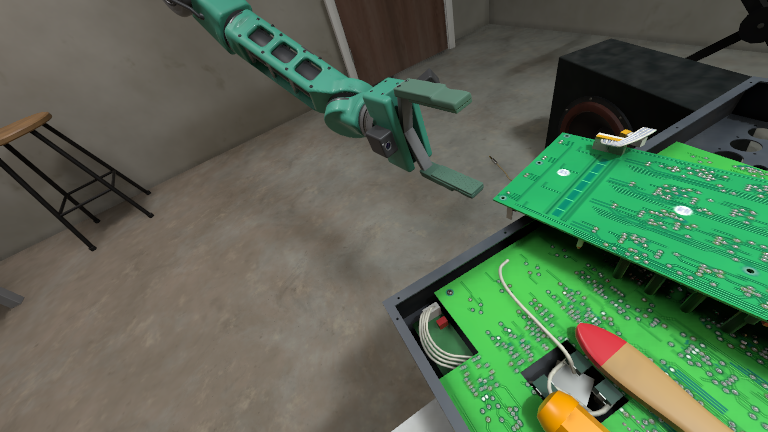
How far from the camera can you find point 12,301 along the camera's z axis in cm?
137.4

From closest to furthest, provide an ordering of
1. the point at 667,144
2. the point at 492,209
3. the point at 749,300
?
the point at 749,300 < the point at 667,144 < the point at 492,209

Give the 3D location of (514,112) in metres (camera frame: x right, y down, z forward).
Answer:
(0.652, -0.517, 1.454)

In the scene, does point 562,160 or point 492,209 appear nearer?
point 562,160

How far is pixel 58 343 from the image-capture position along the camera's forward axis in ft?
3.783

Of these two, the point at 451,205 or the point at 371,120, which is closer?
the point at 371,120

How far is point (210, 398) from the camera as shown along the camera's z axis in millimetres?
845

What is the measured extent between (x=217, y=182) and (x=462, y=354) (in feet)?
6.131

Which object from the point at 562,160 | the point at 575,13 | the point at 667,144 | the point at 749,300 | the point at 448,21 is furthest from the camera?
the point at 448,21

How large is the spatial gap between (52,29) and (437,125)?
6.216 ft

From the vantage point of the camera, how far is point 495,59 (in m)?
1.936

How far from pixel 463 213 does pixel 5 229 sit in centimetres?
255.2

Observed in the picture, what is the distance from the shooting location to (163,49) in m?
1.587

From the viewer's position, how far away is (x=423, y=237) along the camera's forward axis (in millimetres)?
1054

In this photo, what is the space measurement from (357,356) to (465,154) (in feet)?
3.124

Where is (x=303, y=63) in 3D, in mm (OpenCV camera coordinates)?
(-133, -252, 481)

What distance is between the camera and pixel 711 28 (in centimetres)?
138.0

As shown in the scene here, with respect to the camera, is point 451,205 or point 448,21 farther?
point 448,21

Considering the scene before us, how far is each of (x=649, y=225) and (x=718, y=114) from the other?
262mm

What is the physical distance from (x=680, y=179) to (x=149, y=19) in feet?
7.085

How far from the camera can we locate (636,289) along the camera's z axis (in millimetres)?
211

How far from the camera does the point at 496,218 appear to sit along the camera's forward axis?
1030mm

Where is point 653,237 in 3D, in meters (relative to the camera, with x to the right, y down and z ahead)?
(0.179, 0.014, 0.193)
